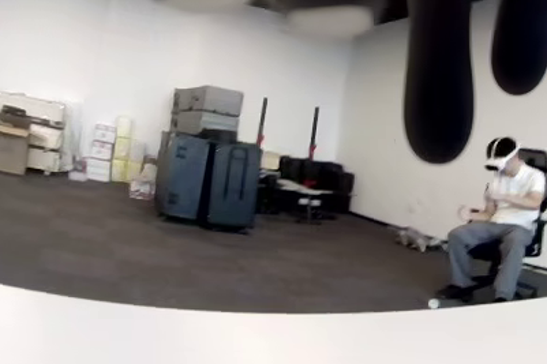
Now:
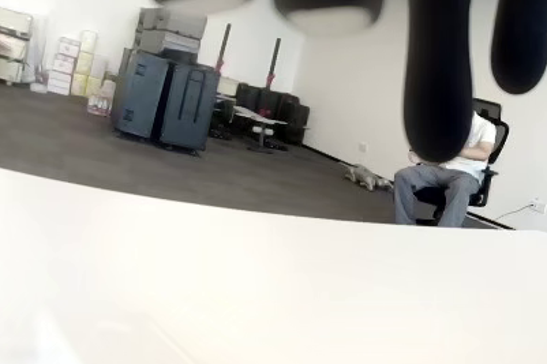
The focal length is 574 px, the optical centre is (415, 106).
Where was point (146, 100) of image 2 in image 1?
[190, 181]
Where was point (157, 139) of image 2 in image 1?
[204, 220]
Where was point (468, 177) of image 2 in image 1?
[521, 230]
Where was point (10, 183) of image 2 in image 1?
[81, 311]
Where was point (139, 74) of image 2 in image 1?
[180, 156]
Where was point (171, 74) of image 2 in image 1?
[212, 154]
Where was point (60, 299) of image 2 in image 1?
out of view
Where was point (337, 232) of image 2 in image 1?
[421, 323]
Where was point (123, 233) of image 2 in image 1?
[212, 358]
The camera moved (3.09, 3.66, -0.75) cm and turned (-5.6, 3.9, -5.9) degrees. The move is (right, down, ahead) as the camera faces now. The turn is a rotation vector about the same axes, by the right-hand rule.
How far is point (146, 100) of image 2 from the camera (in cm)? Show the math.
In image 1: (190, 181)
Lens distortion: too large to triangulate
Depth by eye ≈ 427.2 cm
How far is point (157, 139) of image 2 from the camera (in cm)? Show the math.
In image 1: (204, 220)
Lens distortion: too large to triangulate
Depth by eye ≈ 439.1 cm
